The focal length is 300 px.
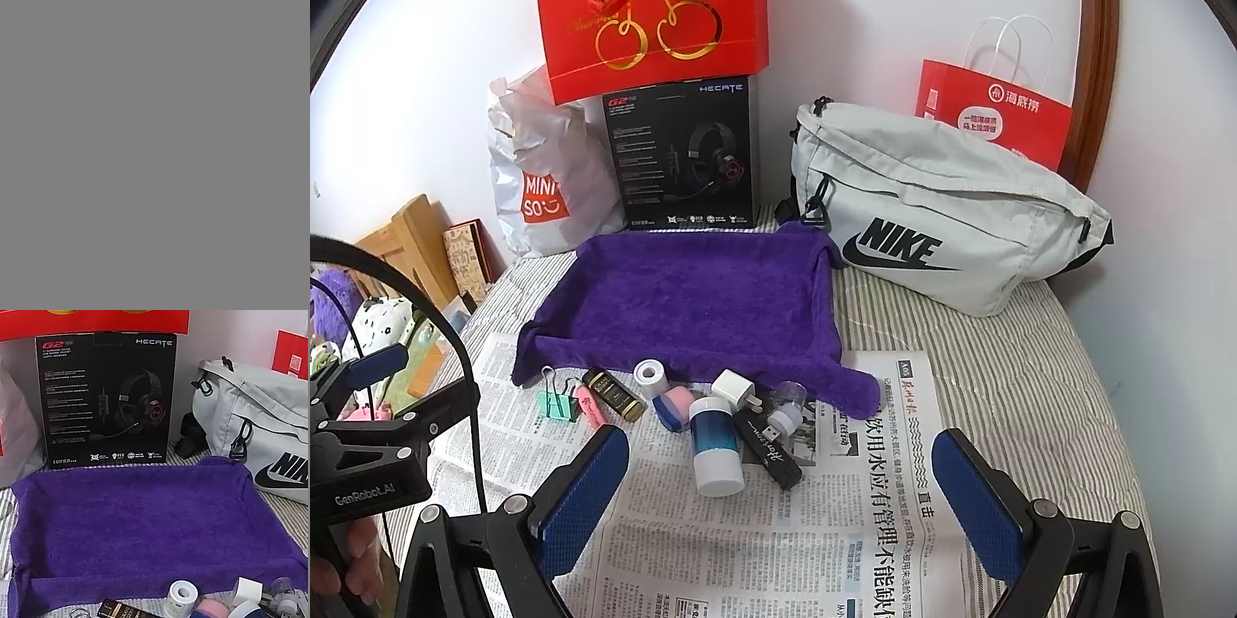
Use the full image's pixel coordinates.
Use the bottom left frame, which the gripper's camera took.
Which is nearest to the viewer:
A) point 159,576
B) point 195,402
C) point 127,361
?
point 159,576

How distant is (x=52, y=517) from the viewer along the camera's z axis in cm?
38.1

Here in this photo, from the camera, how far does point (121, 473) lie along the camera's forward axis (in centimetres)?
44.3

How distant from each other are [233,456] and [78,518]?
0.835 feet

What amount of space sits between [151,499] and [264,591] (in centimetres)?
20.8

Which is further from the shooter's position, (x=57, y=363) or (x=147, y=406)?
(x=147, y=406)

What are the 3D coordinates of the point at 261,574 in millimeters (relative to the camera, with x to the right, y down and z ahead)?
(123, 116, 301)

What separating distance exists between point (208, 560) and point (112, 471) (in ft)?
0.630

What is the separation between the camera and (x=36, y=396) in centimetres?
46.2

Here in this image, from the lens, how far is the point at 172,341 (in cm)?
43.7

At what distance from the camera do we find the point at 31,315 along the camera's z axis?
1.189 ft

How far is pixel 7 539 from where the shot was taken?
348mm

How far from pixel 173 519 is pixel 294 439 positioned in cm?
24.0

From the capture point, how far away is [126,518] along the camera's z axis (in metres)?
0.394

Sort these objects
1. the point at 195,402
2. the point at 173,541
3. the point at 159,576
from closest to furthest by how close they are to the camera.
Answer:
the point at 159,576
the point at 173,541
the point at 195,402

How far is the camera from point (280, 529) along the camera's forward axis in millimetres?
361

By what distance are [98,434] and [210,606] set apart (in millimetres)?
326

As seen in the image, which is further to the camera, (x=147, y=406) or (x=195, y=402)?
(x=195, y=402)

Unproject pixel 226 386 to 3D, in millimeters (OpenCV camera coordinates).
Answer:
(113, -126, 446)

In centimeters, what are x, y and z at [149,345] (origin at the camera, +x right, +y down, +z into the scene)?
(-0.2, -18.4, 43.3)

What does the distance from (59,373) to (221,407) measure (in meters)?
0.250

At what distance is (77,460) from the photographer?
1.653 feet
